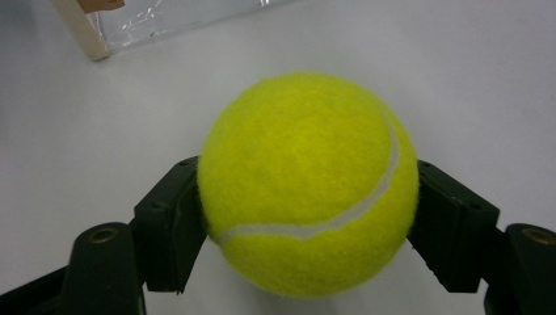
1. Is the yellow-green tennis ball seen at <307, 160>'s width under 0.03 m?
no
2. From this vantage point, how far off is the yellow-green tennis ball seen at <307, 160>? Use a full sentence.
Along the camera's viewing axis, the yellow-green tennis ball seen at <307, 160> is 0.065 m out.
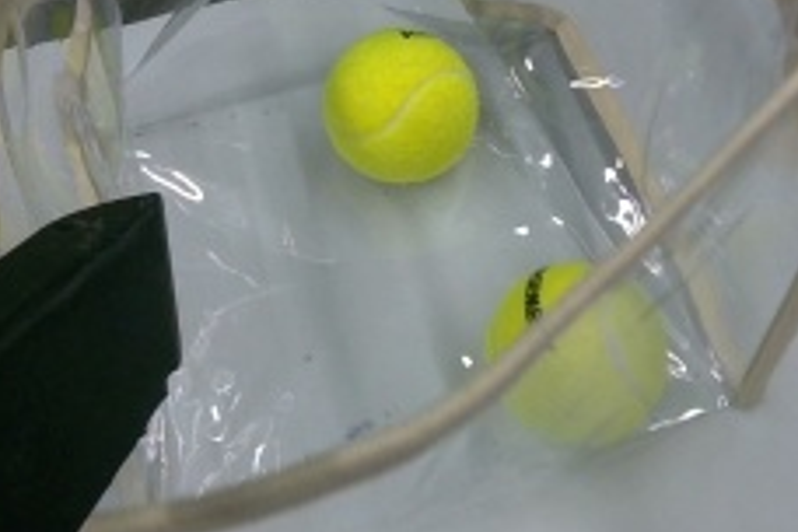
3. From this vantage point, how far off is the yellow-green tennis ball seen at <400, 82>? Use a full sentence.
Along the camera's viewing axis, the yellow-green tennis ball seen at <400, 82> is 0.327 m out.
